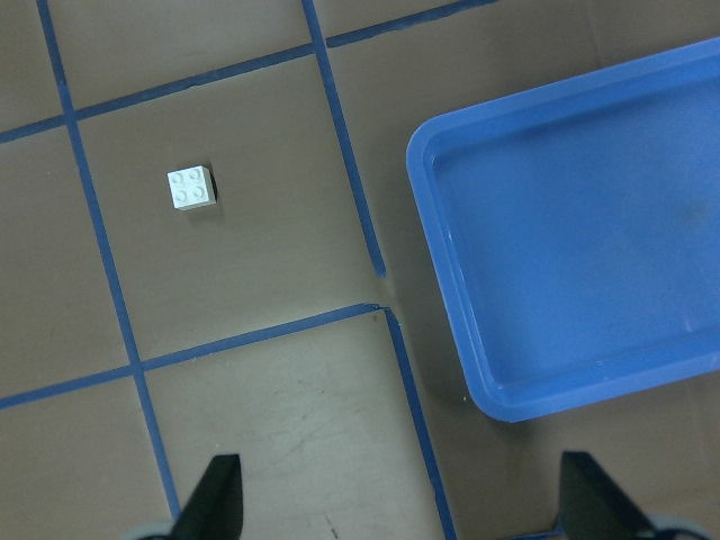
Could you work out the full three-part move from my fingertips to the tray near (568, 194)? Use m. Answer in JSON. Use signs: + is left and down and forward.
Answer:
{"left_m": -0.168, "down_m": -0.092, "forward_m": 0.317}
